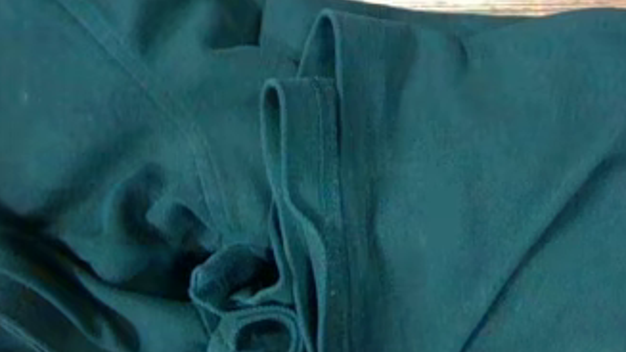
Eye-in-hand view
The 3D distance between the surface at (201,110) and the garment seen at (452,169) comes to one hundred two millimetres.
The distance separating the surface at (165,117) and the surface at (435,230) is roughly one hundred seventeen millimetres.
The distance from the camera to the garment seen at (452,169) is two hundred four millimetres.
